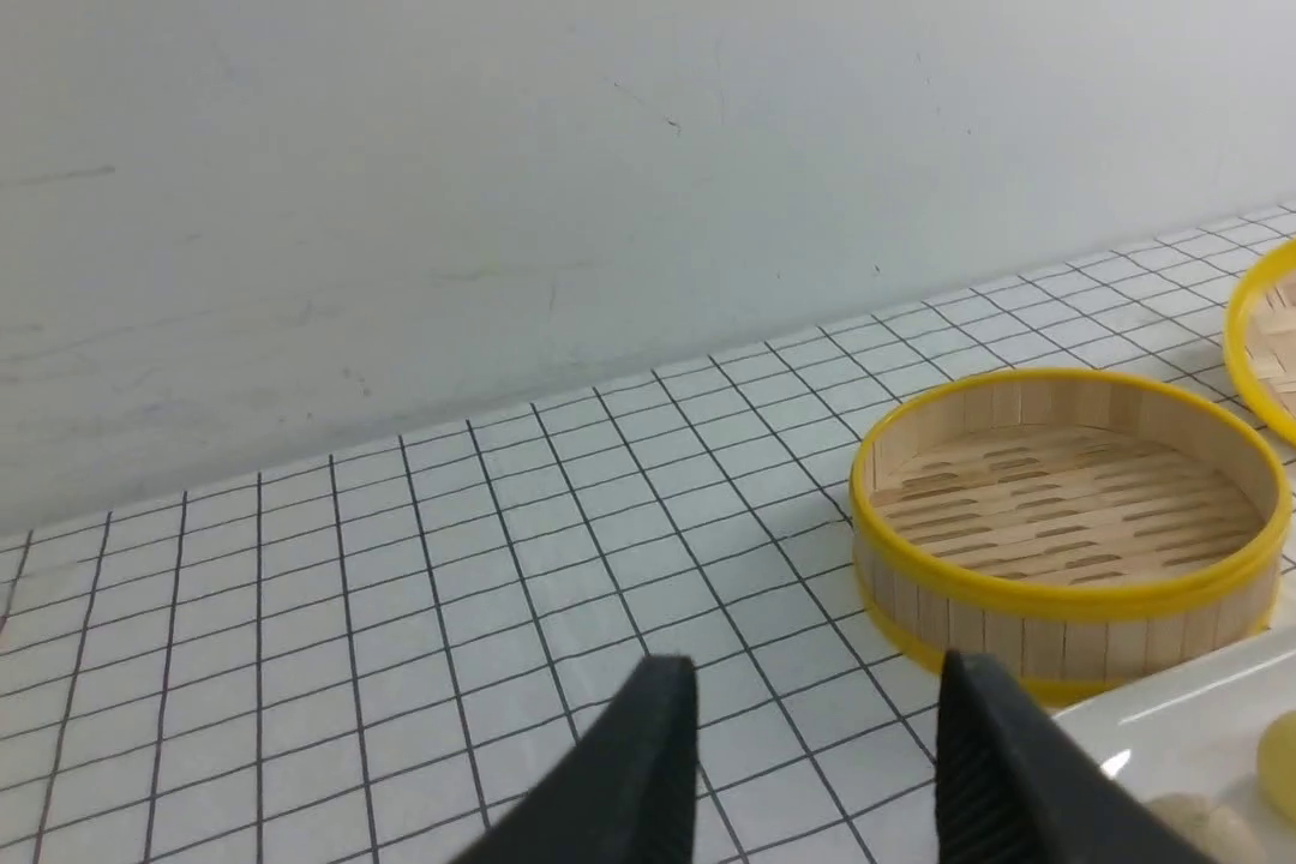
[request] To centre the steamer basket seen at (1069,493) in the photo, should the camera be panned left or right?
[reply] Right.
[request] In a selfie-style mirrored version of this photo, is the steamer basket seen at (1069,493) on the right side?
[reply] No.
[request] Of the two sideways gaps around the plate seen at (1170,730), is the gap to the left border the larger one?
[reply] Yes.
